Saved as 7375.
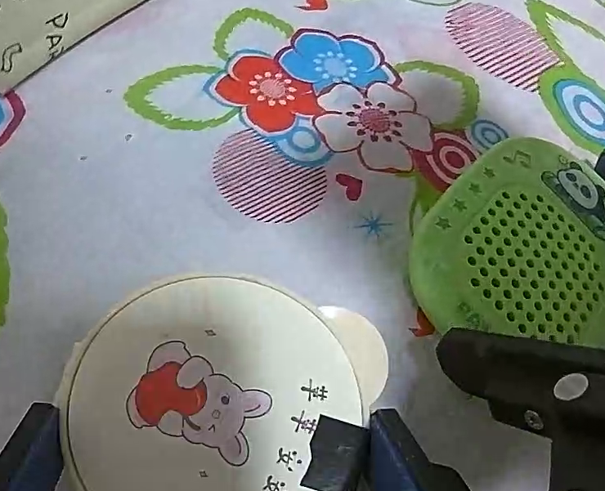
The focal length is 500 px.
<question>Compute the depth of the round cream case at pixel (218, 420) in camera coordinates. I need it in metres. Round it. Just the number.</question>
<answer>0.11</answer>
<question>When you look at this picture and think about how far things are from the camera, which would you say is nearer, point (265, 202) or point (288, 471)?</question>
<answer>point (288, 471)</answer>
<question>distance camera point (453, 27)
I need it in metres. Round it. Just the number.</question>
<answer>0.21</answer>
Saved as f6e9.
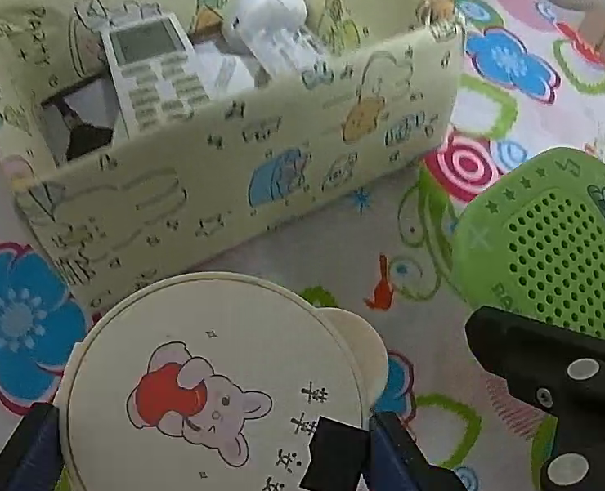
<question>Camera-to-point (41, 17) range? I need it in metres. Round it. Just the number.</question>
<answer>0.22</answer>
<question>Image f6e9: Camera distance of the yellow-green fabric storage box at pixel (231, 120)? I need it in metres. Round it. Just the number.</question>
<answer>0.16</answer>
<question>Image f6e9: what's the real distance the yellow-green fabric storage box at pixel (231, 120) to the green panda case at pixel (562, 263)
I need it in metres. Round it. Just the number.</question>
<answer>0.12</answer>
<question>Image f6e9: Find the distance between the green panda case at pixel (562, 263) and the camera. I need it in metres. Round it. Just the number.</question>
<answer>0.14</answer>
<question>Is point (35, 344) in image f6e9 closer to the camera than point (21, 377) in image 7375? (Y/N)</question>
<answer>N</answer>
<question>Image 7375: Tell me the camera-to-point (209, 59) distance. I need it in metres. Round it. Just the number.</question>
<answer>0.18</answer>
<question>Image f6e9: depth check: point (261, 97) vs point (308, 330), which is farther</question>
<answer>point (261, 97)</answer>
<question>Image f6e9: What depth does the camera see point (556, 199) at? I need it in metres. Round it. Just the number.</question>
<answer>0.15</answer>
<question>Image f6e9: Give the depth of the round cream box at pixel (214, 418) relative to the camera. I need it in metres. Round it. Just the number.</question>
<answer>0.11</answer>
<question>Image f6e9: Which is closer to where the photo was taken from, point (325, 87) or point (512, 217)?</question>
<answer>point (512, 217)</answer>
